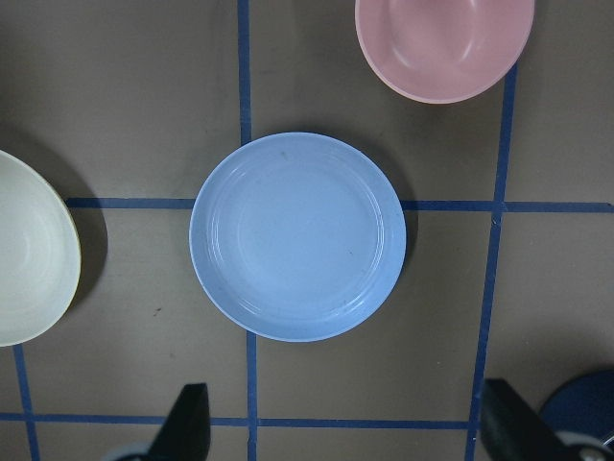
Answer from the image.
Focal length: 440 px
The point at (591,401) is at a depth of 17.5 inches.
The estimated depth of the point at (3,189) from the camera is 16.5 inches.
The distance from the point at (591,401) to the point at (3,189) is 24.2 inches.
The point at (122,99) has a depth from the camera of 16.0 inches.
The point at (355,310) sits 17.2 inches from the camera.
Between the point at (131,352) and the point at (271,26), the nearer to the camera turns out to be the point at (271,26).
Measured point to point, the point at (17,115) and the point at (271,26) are 9.8 inches apart.
